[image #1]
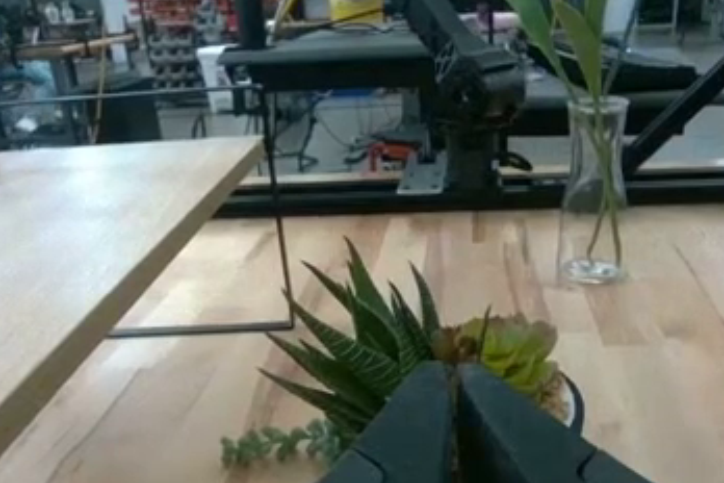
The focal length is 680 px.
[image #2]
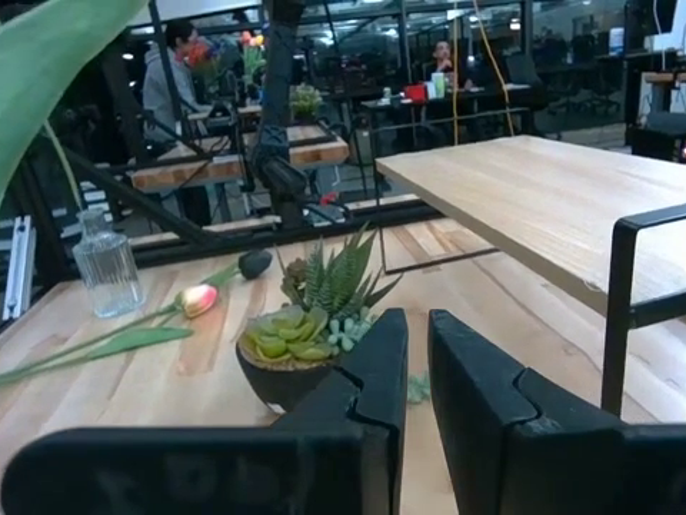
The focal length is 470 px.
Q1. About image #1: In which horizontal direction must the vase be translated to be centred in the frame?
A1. left

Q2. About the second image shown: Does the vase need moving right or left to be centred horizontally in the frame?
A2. right

